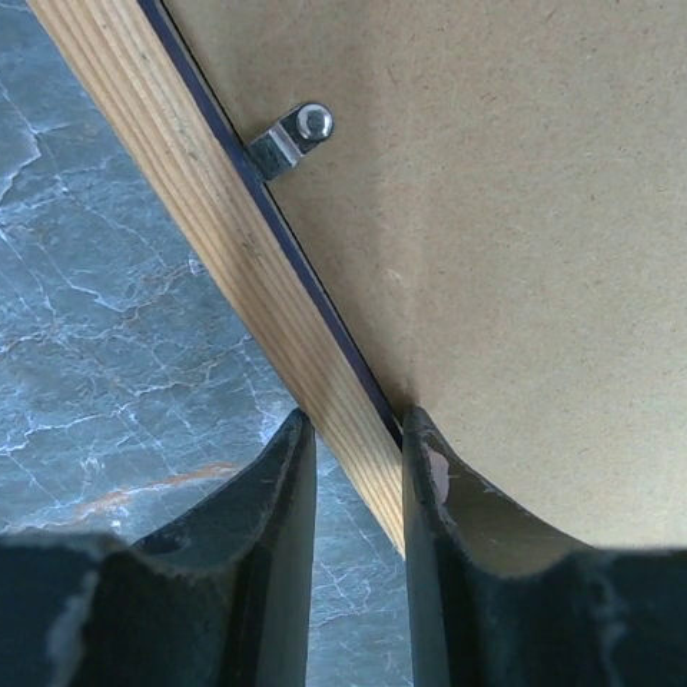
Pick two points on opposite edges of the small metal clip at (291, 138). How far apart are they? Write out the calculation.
True size ≈ 1.8 cm
Edges: (257, 166), (327, 110)
Apparent size = sqrt((327 - 257)^2 + (166 - 110)^2) = 90 px
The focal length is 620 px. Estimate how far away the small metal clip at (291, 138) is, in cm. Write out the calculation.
Depth = focal length * true size / apparent size = 620 * 1.8 / 90 = 12.4 cm
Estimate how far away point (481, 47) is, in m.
0.11
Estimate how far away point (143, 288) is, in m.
0.14
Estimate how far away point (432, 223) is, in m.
0.13
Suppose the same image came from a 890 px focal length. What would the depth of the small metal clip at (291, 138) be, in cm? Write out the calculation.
Depth = focal length * true size / apparent size = 890 * 1.8 / 90 = 17.8 cm
